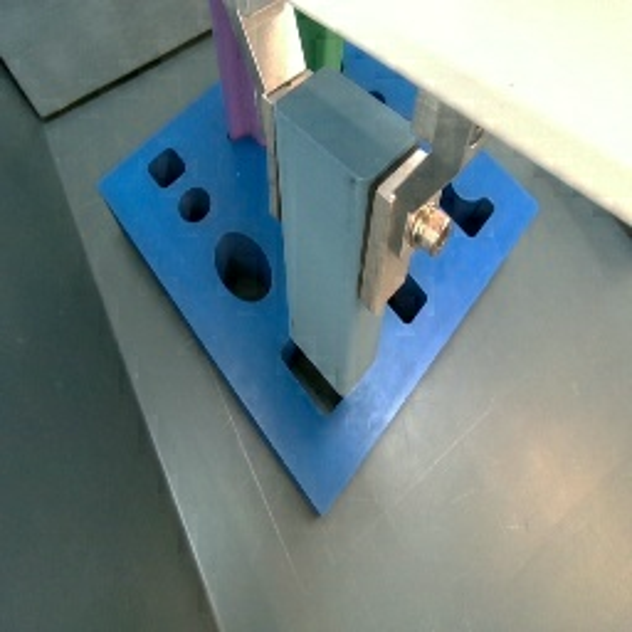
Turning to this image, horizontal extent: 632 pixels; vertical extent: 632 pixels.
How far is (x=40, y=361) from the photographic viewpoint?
21.1cm

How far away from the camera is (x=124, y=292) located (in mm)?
301

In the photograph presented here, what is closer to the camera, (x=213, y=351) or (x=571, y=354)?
(x=213, y=351)

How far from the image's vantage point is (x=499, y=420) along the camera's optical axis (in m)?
0.284

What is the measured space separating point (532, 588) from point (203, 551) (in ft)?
0.708

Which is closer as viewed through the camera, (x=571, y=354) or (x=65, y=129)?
(x=571, y=354)

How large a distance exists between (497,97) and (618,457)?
30.5 centimetres

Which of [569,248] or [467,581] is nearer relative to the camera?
[467,581]

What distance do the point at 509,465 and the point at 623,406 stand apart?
10.1 centimetres

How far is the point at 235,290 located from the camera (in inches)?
11.95

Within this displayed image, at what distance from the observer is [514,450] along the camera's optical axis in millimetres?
278

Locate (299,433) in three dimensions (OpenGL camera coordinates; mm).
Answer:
(-5, -50, -226)

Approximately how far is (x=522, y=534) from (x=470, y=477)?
4.2 centimetres

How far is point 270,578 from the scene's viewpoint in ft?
0.808

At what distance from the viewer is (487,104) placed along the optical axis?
2.76 inches

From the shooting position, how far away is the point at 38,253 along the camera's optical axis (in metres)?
0.255

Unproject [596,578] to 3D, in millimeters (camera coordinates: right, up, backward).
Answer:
(191, -130, -255)

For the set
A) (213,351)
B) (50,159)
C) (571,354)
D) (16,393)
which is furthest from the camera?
(50,159)

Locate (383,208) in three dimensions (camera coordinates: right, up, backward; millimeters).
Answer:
(21, 23, -109)

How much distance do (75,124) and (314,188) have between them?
32.4cm

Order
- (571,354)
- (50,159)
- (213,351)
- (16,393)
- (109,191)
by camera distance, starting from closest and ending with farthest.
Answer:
(16,393) < (213,351) < (109,191) < (571,354) < (50,159)

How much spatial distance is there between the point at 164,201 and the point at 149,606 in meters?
0.189

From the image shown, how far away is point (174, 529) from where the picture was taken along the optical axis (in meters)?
0.245
